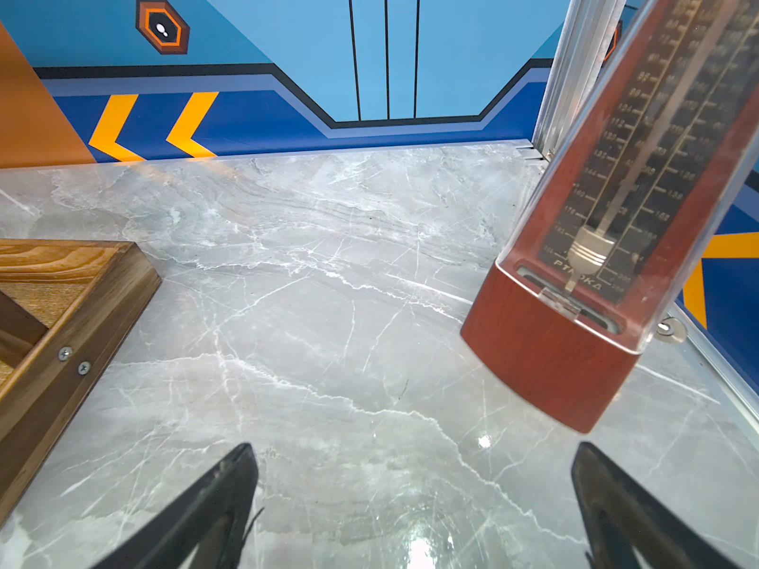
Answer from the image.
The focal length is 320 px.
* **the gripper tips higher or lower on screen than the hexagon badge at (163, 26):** lower
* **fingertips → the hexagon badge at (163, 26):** 44.3 cm
